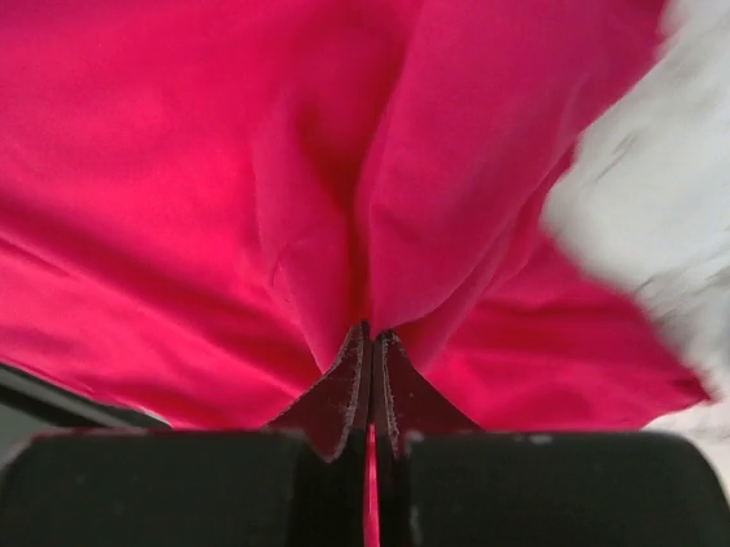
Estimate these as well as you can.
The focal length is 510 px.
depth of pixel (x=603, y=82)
169 millimeters

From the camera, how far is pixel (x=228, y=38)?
185 millimeters

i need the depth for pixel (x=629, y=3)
160 millimeters

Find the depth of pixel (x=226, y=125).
201 millimeters

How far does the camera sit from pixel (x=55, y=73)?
196 millimeters

